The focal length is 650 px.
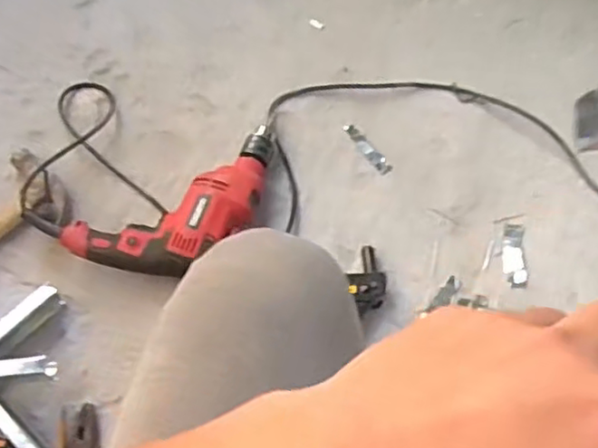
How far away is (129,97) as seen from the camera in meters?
0.90

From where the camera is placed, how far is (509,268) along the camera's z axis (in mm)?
832

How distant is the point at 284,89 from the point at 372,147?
0.15 meters

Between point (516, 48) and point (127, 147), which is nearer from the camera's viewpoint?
point (127, 147)

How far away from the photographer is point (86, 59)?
0.90 meters

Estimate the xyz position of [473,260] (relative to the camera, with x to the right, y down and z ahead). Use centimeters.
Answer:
(21.9, 4.6, 83.3)

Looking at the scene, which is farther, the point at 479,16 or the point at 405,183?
the point at 479,16

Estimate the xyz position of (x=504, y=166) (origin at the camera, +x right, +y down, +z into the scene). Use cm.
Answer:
(27.1, -7.7, 87.8)

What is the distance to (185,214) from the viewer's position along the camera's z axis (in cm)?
77.3

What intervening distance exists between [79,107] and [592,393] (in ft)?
2.68

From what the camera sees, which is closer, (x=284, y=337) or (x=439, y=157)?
(x=284, y=337)

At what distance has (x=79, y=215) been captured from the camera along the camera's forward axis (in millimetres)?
804

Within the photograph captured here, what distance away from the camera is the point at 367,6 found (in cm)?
97.4

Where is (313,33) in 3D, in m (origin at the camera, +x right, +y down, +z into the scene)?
(0.021, -0.277, 0.941)

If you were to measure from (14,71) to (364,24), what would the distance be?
512 mm

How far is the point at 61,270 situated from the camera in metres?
0.80

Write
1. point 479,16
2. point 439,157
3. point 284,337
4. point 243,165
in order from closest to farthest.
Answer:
point 284,337
point 243,165
point 439,157
point 479,16

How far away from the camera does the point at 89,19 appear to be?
3.045ft

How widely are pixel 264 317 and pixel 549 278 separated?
1.884ft

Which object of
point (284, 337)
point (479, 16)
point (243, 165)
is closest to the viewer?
point (284, 337)

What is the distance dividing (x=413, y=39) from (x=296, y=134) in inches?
9.26

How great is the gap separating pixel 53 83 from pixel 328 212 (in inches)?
16.73

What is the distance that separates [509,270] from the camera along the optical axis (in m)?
0.83
